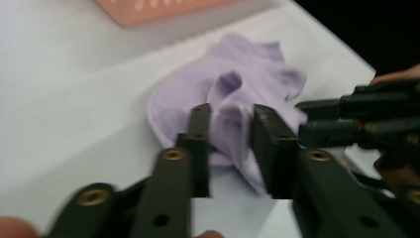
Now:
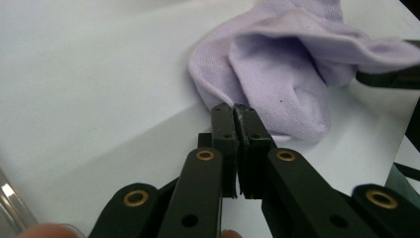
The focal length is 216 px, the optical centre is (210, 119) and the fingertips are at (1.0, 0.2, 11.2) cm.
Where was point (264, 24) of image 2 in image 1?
[220, 66]
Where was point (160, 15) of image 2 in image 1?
[121, 68]
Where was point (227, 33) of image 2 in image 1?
[183, 77]
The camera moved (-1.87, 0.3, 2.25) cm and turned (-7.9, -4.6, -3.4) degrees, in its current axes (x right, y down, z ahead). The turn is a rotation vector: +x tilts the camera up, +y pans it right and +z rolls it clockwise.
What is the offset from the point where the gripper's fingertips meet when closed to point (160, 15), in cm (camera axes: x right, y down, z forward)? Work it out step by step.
In image 1: (121, 68)
Lens distortion: small
With the camera's turn undone = (121, 68) rotated by (7.9, 4.6, 3.4) degrees = (141, 32)
Disparity in x = 141 − 160 = -19 px
Pixels from centre = 141 − 210 = -69 px
Depth = (focal length × move right − pixels from centre × move ahead) / disparity = (216 × (-1.87) − (-69) × 2.25) / (-19) = (-403.92 − (-155.25)) / (-19) = -248.67 / (-19) = 13.1 cm
Right of the camera = (x − centre x) × depth / focal length = (160 − 210) × 13.1 / 216 = -3.0 cm
Down from the camera = (y − centre y) × depth / focal length = (15 − 119) × 13.1 / 216 = -6.3 cm
From the fingertips = (right, down, depth) − fingertips = (-3.0, -6.3, 13.1) − (1.0, 0.2, 11.2) = (-4.0, -6.5, 1.9) cm
Is that point where the fingertips would close? no
